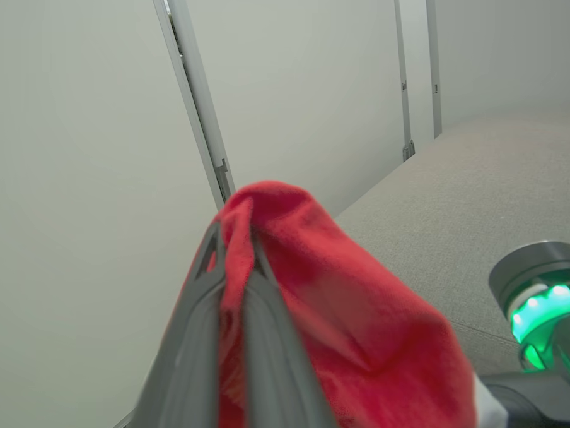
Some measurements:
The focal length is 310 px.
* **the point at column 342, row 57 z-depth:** 1106mm
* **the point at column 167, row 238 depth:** 661mm
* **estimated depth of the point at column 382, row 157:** 1434mm
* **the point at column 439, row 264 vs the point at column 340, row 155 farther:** the point at column 340, row 155
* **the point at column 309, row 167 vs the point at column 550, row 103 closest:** the point at column 309, row 167
